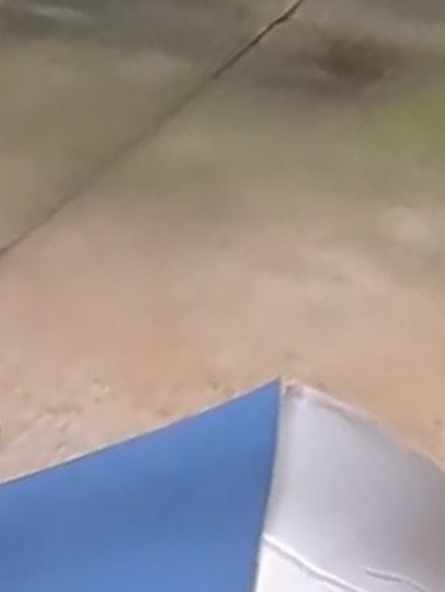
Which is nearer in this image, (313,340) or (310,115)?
(313,340)

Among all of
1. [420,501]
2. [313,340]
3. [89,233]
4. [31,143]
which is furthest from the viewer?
[31,143]

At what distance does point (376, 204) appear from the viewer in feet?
4.583

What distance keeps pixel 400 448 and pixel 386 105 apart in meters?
0.878

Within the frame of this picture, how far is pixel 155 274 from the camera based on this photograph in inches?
49.28

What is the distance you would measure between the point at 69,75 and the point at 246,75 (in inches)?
12.72

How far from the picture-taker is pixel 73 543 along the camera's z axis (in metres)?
0.919

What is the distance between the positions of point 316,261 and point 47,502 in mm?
527

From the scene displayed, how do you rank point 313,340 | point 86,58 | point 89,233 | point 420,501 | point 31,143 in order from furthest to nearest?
1. point 86,58
2. point 31,143
3. point 89,233
4. point 313,340
5. point 420,501

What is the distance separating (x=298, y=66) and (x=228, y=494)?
3.371ft

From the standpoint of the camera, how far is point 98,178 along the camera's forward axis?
1.491 metres

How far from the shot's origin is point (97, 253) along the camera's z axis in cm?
130.3

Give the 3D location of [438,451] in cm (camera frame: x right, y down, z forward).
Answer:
(23.8, 17.2, 103.5)

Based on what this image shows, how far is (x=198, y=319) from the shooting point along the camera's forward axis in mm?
1196

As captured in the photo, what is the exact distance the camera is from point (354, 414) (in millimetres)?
959

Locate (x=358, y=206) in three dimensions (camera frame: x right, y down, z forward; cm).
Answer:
(19.7, -12.7, 139.1)

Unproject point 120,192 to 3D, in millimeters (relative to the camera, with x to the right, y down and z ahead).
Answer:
(-153, -152, 1414)

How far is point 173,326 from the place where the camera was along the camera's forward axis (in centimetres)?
119.0

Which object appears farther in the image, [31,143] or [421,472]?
[31,143]

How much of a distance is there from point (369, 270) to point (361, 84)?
546 millimetres

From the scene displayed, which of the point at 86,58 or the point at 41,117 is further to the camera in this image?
the point at 86,58

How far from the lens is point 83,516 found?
0.929 metres

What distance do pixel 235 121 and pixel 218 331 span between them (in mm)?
522
